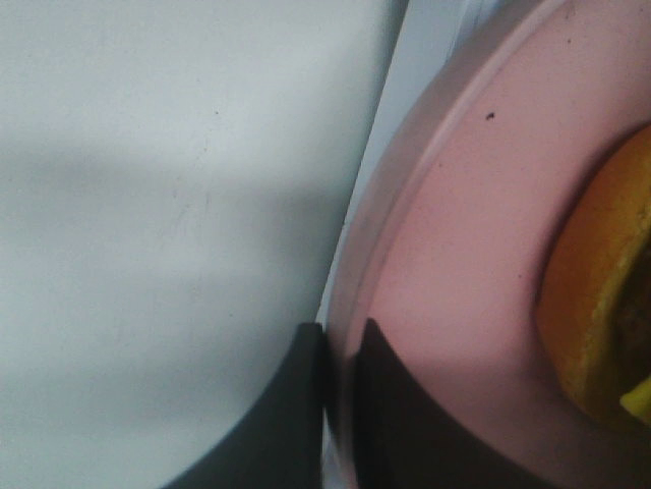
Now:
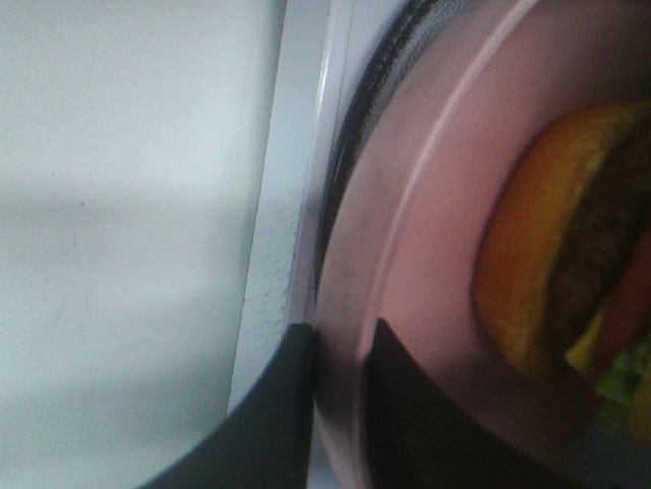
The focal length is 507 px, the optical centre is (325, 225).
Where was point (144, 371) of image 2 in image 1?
[243, 278]
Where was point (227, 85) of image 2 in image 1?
[353, 18]
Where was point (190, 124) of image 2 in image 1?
[317, 52]
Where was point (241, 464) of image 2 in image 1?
on the gripper
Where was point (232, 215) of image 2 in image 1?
[337, 145]
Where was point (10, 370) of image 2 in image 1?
[137, 255]
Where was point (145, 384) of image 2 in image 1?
[241, 290]
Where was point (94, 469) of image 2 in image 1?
[188, 359]
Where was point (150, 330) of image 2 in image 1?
[253, 241]
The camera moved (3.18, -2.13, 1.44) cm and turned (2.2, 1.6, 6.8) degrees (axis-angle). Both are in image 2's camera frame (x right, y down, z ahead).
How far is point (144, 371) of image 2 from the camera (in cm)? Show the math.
Match in image 1: (243, 278)
Lens distortion: small
With the camera's turn undone = (243, 278) rotated by (-2.2, -1.6, -6.8) degrees = (236, 308)
Parallax in x = 236 - 144 = 92 px
Pixels from centre = 236 - 325 = -89 px
Depth = (focal length * move right - pixels from centre * move ahead) / parallax = (507 * 3.18 - (-89) * 1.44) / 92 = (1612.26 - (-128.16)) / 92 = 1740.42 / 92 = 18.9 cm
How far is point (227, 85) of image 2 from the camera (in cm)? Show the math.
Match in image 1: (353, 18)
Lens distortion: small
With the camera's turn undone = (353, 18) rotated by (-2.2, -1.6, -6.8) degrees = (315, 39)
Parallax in x = 315 - 227 = 88 px
Pixels from centre = 315 - 325 = -10 px
Depth = (focal length * move right - pixels from centre * move ahead) / parallax = (507 * 3.18 - (-10) * 1.44) / 88 = (1612.26 - (-14.4)) / 88 = 1626.66 / 88 = 18.5 cm
